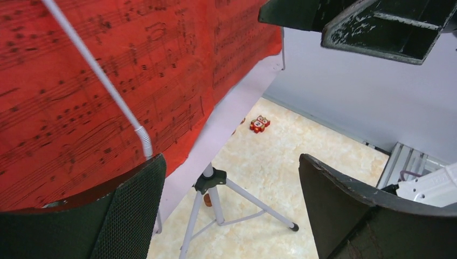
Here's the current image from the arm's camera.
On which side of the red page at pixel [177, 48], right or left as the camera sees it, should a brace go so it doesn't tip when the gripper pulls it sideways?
right

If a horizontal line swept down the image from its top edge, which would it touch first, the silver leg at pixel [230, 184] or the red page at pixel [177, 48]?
the red page

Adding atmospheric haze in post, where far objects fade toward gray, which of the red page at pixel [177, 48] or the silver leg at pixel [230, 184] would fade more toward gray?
the silver leg

